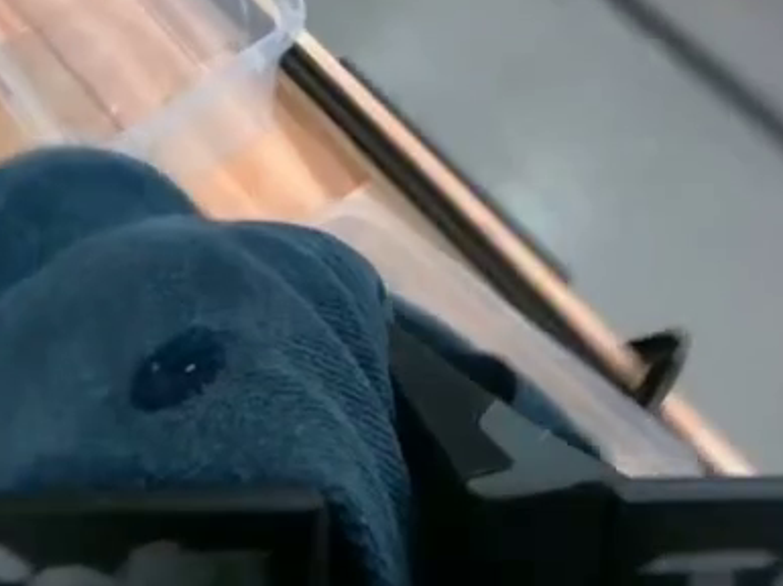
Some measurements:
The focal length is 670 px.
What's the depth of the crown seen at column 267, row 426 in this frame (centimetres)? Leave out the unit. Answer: 6.8
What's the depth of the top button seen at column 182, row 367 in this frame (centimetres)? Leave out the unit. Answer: 7.6
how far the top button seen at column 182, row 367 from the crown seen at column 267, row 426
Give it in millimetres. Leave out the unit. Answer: 14
